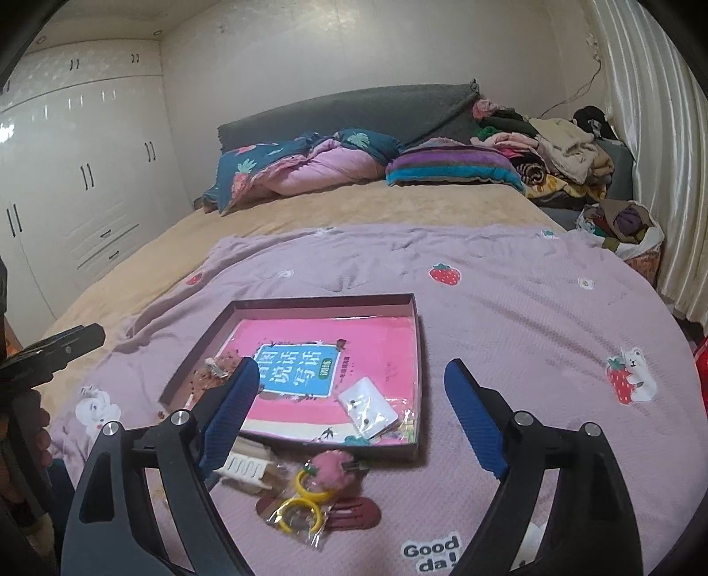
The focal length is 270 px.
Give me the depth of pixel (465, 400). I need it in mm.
93 mm

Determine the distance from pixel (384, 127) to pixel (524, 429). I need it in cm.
208.7 cm

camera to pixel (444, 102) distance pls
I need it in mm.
1555 mm

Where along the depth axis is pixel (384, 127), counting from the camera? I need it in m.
1.729 m

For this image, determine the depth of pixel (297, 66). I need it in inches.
65.8 in

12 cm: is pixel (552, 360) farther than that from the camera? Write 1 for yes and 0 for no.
1

